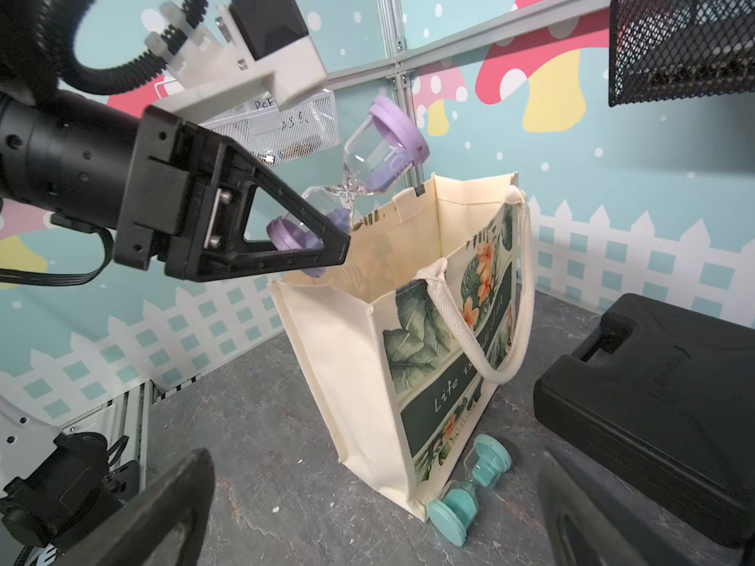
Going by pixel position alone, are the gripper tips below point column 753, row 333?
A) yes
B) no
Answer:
A) yes
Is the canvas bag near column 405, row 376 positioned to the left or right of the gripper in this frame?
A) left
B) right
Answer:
B) right
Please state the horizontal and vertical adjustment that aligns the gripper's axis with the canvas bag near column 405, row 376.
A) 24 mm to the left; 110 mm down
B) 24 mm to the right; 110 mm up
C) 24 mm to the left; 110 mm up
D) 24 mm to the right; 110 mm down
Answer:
D) 24 mm to the right; 110 mm down
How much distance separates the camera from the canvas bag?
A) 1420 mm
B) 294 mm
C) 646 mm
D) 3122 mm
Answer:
B) 294 mm
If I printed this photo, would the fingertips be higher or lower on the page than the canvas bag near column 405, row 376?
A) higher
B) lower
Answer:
B) lower
